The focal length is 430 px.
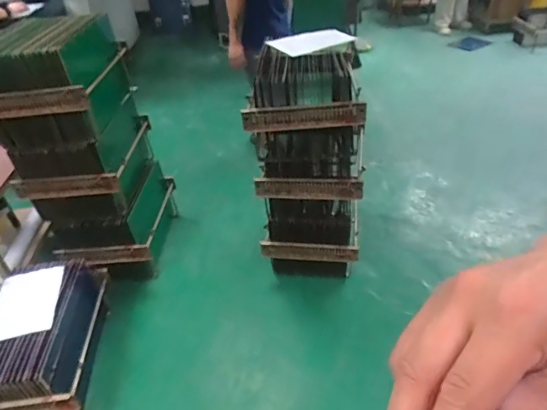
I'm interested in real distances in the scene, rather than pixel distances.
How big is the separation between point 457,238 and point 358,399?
3.531ft

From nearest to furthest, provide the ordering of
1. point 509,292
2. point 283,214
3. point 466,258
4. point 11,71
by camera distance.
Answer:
point 509,292
point 11,71
point 283,214
point 466,258

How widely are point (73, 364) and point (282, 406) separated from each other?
0.727m

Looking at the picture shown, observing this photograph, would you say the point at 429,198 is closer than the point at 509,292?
No

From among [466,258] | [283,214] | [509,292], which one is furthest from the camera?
[466,258]

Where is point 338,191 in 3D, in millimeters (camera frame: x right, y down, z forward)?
(256, -53, 1674)

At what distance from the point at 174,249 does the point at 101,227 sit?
356 millimetres

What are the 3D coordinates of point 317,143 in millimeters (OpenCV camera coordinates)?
(161, -226, 1564)

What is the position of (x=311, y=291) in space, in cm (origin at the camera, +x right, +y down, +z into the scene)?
(16.9, 38.4, 191.1)

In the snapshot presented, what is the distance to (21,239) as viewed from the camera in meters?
2.139

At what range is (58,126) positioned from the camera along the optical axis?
1.612 metres

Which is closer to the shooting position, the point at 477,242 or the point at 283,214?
the point at 283,214

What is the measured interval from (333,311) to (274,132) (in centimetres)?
83.0

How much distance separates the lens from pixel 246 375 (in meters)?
1.586

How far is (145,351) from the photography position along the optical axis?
5.393ft

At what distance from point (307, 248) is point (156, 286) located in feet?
2.465

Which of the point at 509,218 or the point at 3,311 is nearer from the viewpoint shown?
the point at 3,311

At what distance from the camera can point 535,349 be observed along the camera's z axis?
17.2 cm

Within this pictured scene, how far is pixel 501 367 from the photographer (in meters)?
0.169

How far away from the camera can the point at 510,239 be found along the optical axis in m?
2.064

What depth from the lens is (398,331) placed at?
5.834 ft

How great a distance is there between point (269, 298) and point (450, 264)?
895 millimetres

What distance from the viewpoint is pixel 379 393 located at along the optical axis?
1455 mm
